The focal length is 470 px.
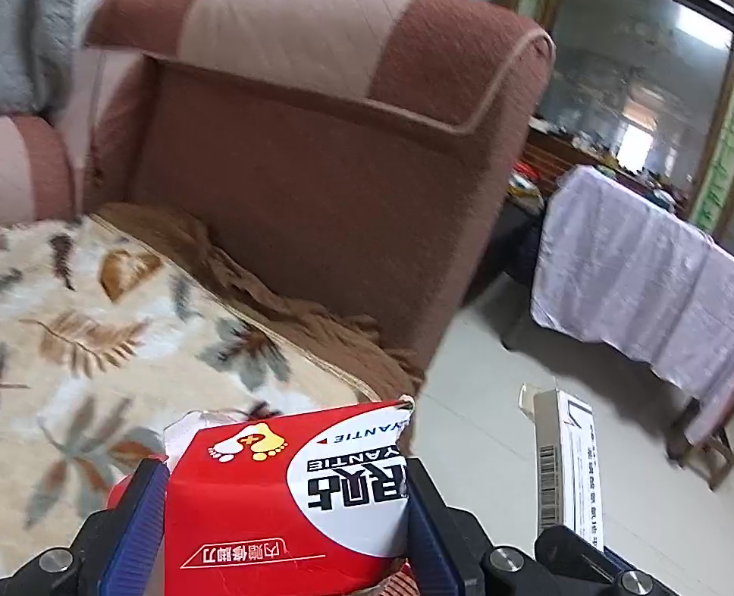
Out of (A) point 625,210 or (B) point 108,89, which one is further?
(A) point 625,210

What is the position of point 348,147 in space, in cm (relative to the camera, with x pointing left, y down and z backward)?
(2.1, -22.0, -65.6)

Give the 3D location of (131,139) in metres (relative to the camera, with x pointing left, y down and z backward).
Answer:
(0.484, -0.354, -0.862)

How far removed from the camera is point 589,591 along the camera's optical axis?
70 millimetres

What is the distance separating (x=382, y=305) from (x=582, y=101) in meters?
2.700

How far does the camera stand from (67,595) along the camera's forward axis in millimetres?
55

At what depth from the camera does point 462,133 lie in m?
0.537

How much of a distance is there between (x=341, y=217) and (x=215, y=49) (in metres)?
0.373

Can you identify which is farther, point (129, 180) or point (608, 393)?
point (608, 393)

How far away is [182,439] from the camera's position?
12.5 cm

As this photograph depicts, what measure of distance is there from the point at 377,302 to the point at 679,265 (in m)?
1.278

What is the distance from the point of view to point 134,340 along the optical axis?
0.530m

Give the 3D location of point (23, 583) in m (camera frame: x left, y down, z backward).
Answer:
(0.057, 0.048, -0.052)

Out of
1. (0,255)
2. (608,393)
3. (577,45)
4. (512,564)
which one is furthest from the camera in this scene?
(577,45)

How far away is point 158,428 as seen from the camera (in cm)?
42.3

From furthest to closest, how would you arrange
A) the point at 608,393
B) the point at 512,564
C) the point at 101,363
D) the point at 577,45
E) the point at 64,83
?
the point at 577,45
the point at 608,393
the point at 64,83
the point at 101,363
the point at 512,564

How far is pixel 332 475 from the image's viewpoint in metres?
0.112

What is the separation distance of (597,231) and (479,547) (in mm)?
1649

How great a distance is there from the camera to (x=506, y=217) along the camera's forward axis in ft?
6.089

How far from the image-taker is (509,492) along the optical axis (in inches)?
42.68

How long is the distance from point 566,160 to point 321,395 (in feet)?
8.282

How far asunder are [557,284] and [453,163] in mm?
1219
